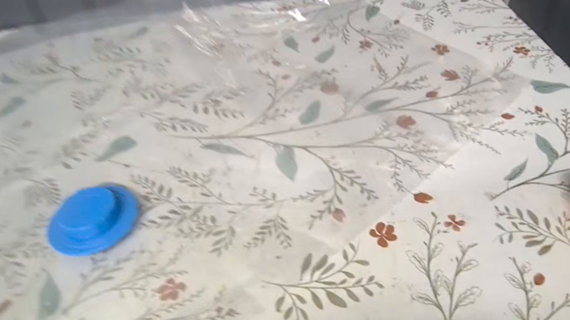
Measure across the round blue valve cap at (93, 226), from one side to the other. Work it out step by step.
Physical size: about 3.8 cm
Opposite edges: (88, 187), (97, 252)
Size in the image = sqrt((97 - 88)^2 + (252 - 187)^2) = 66 px
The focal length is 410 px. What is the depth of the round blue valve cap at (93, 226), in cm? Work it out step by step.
Depth = focal length * physical size / size in the image = 410 * 3.8 / 66 = 23.6 cm
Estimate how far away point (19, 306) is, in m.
0.23
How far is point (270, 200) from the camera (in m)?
0.27
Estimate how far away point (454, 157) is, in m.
0.30
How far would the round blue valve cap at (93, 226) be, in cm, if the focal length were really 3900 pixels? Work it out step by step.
Depth = focal length * physical size / size in the image = 3900 * 3.8 / 66 = 224.5 cm
